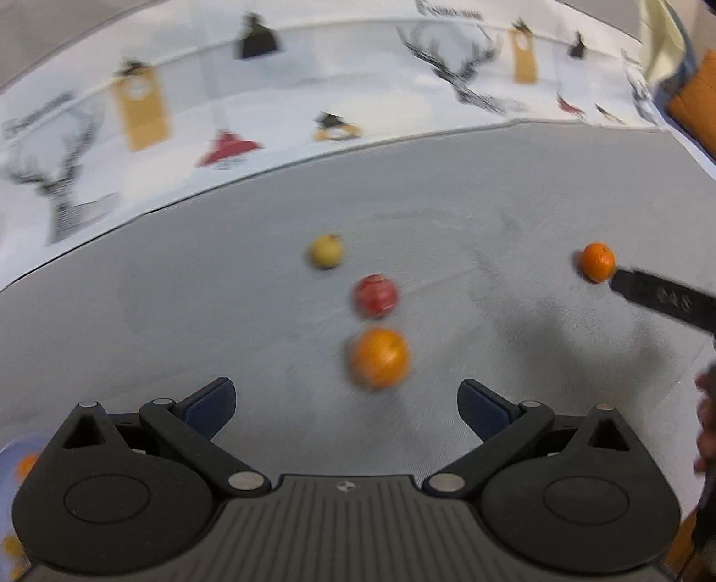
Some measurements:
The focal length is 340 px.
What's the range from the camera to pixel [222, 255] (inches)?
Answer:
11in.
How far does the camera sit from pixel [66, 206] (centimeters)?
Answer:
Close to 33cm.
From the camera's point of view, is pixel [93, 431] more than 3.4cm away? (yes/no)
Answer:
Yes.
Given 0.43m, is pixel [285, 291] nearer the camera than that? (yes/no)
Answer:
Yes.
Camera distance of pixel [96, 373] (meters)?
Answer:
It's about 0.22m away.
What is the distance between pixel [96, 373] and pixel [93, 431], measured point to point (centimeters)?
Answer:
21cm
